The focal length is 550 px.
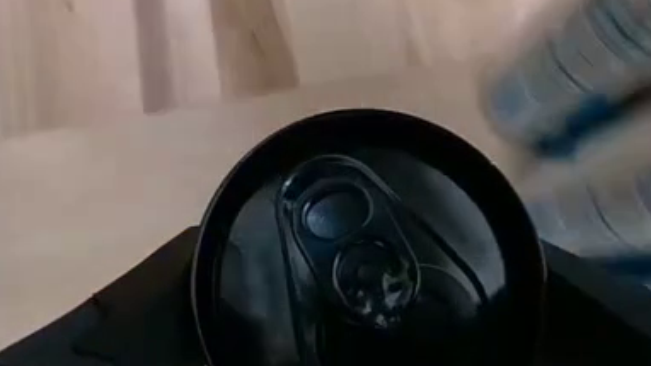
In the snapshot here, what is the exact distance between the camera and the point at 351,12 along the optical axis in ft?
1.050

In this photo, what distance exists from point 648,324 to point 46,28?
33.2 centimetres

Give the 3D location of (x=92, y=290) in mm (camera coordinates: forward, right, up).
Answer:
(247, -104, -48)

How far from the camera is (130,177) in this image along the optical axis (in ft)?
0.838

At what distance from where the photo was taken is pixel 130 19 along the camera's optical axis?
1.030ft

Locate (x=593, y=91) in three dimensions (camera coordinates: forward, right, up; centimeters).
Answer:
(18.7, 9.1, 3.1)

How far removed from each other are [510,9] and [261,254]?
288 mm

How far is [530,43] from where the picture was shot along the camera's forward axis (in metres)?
0.208

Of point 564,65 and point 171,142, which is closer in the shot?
point 564,65

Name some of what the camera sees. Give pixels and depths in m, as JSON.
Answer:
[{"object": "black-topped can", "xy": [360, 281], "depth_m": 0.088}]

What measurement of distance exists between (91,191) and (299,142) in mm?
192

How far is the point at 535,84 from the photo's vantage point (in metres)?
0.212

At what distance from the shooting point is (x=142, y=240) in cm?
25.1

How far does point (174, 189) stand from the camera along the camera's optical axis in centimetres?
25.5

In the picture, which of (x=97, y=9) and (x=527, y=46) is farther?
(x=97, y=9)

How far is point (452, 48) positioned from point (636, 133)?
0.171 meters

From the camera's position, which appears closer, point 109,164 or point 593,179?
point 593,179

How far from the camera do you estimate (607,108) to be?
7.49 inches
